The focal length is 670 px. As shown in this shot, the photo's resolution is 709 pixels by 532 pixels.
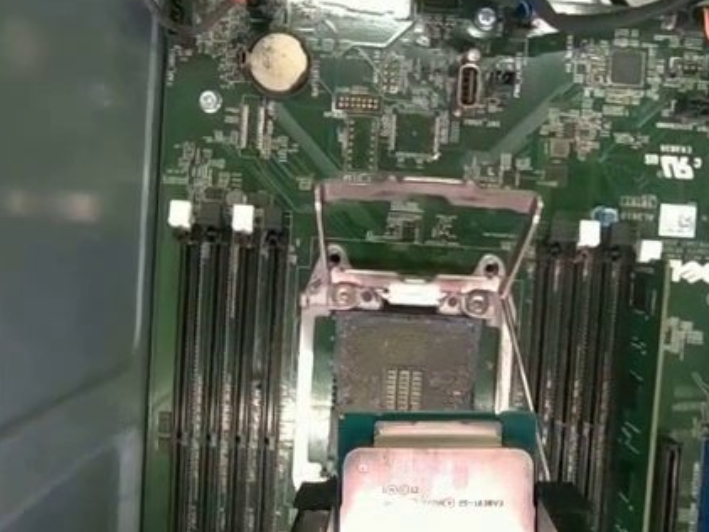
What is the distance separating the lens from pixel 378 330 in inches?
9.32

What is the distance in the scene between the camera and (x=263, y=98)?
0.778ft

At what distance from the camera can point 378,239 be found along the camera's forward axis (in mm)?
238

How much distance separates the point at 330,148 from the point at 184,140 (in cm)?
5.2

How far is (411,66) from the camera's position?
235mm

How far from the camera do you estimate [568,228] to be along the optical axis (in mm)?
219

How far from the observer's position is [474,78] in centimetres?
22.3

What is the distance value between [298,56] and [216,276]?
8.2 cm

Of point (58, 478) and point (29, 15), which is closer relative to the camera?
point (29, 15)

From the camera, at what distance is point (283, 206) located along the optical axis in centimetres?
24.0

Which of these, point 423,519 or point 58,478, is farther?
point 58,478

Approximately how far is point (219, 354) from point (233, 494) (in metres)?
0.051

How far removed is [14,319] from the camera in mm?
158

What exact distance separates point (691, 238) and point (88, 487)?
0.220 m

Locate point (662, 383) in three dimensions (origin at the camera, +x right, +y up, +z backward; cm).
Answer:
(11.3, -4.3, -23.7)

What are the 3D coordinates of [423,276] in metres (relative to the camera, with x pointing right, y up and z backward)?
(0.025, -0.004, -0.235)

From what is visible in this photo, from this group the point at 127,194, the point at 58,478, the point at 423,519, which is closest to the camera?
the point at 423,519

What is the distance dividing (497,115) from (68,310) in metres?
0.152

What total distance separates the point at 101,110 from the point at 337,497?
129mm

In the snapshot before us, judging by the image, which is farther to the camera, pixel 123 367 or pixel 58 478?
pixel 123 367

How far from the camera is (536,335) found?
0.771 feet

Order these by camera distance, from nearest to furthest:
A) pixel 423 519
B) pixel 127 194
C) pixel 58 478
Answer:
pixel 423 519 < pixel 58 478 < pixel 127 194

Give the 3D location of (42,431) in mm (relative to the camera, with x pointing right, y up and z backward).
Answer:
(-80, -43, -177)
